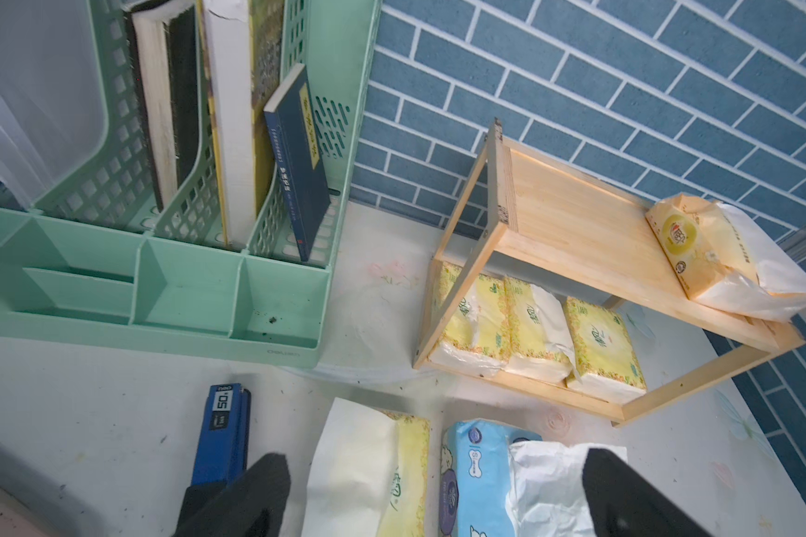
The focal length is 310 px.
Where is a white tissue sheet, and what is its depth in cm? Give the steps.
Location: (354, 460)
Edges: (311, 465), (391, 482)
Size in pixels = sqrt((391 - 311)^2 + (482 - 465)^2) = 82 px
Physical size: about 6.9 cm
Distance = focal length * physical size / size in pixels = 310 * 6.9 / 82 = 26.1 cm
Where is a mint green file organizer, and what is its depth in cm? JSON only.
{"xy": [94, 240], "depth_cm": 28.2}
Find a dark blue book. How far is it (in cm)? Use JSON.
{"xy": [286, 110], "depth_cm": 31.9}
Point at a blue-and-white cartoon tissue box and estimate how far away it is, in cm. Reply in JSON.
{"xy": [475, 482], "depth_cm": 28.9}
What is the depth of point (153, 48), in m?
0.28
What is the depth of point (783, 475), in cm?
51.2
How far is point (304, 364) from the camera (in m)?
0.34
